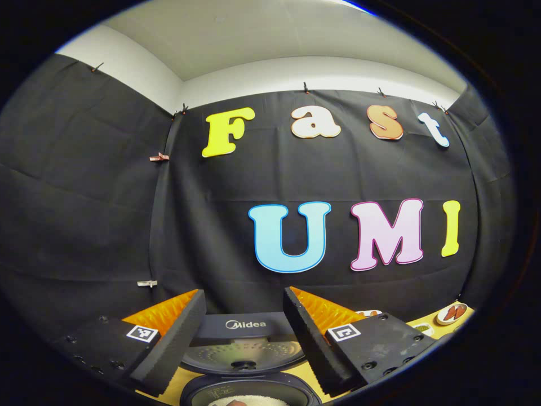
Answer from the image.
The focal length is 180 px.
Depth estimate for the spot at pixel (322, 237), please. 25.7 in
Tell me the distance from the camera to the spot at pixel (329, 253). 24.8 in
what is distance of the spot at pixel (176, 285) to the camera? 26.4 in
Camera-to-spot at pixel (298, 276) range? 24.6 in
